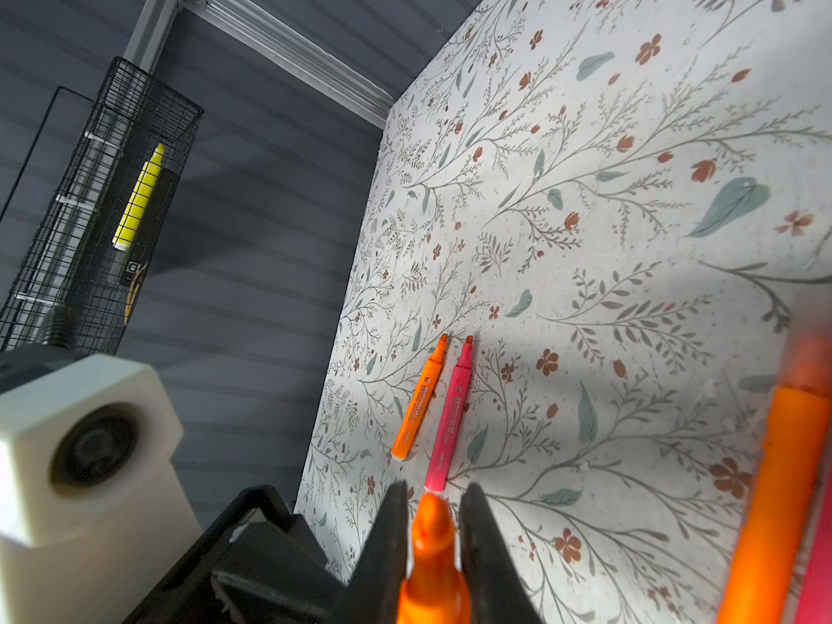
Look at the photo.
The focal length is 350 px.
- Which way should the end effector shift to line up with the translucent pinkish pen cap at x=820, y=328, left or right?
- right
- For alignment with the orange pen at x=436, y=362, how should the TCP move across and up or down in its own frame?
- 0.2cm to the right / 10.1cm down
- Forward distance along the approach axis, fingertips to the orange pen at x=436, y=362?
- 20.3cm
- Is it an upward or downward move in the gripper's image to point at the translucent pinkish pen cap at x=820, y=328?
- up
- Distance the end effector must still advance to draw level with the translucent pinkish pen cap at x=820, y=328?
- 4.5cm
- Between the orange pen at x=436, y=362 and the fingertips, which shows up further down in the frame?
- the fingertips
